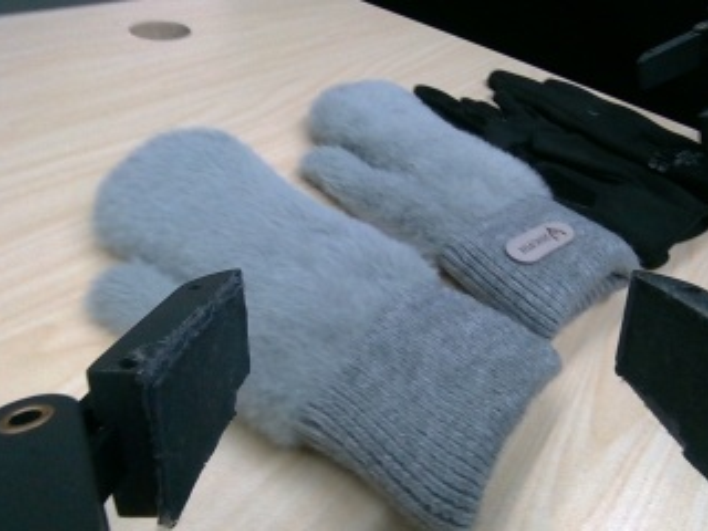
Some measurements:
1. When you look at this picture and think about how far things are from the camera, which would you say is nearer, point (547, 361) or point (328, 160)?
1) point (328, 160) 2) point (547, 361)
2
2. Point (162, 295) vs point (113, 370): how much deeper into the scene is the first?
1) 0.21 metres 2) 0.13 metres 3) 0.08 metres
2
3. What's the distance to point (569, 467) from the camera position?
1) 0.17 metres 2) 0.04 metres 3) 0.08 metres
1
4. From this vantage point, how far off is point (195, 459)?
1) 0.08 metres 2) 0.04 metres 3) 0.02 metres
1
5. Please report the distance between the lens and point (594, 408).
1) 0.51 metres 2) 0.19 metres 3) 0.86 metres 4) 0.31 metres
2
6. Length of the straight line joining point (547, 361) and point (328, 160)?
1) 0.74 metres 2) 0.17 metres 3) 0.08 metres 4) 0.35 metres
2
